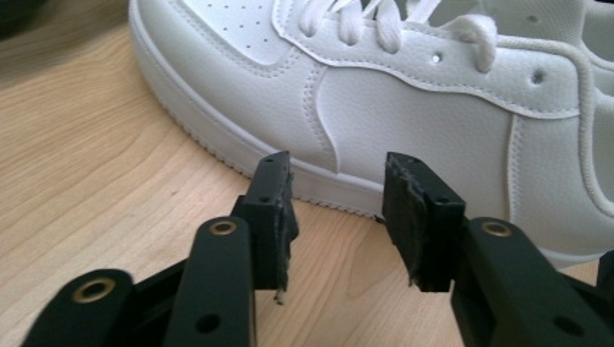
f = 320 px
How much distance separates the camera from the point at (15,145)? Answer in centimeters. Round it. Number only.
14

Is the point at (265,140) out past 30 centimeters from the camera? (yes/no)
no

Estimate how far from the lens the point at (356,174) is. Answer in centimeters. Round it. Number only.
13

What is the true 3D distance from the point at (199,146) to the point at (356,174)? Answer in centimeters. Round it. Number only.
8

